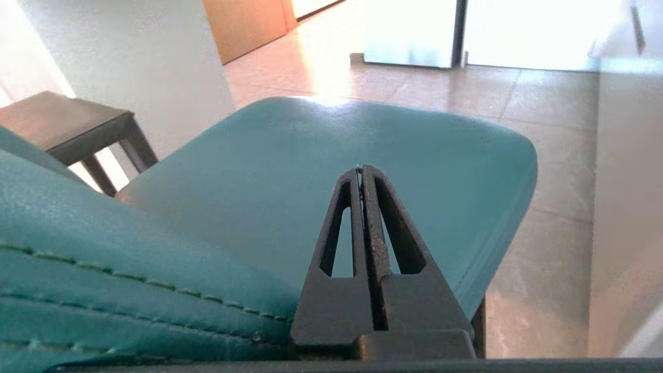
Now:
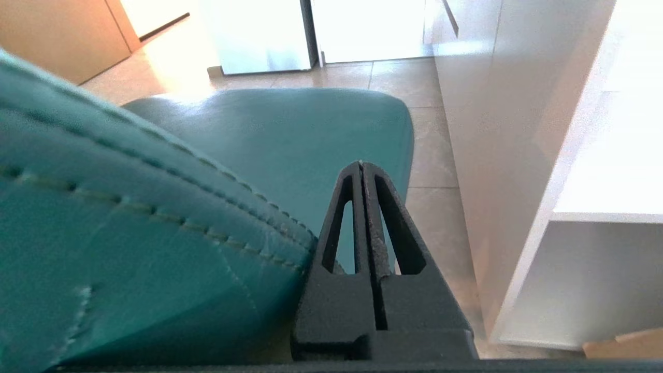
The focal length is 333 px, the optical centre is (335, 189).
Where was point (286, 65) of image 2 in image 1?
[426, 61]
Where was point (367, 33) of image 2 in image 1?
[522, 38]
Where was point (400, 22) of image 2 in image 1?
[565, 29]
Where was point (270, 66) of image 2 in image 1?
[410, 60]
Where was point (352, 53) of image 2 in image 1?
[500, 58]
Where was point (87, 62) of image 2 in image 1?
[253, 35]
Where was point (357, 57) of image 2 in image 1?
[504, 63]
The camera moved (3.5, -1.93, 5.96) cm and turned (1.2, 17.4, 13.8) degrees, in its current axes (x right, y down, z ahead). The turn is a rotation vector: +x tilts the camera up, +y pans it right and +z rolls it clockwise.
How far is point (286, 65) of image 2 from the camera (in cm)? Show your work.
Match in image 1: (426, 61)
Lens distortion: small
With the camera's turn undone = (426, 61) rotated by (-1.2, -17.4, -13.8) degrees = (292, 66)
Parallax in x = 292 - 286 = 6 px, too small to triangulate
Estimated depth ≈ 206.3 cm
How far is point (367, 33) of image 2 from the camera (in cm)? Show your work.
Match in image 1: (522, 38)
Lens distortion: small
With the camera's turn undone = (522, 38) rotated by (-1.2, -17.4, -13.8) degrees = (370, 35)
Parallax in x = 370 - 367 = 3 px, too small to triangulate
Estimated depth ≈ 188.0 cm
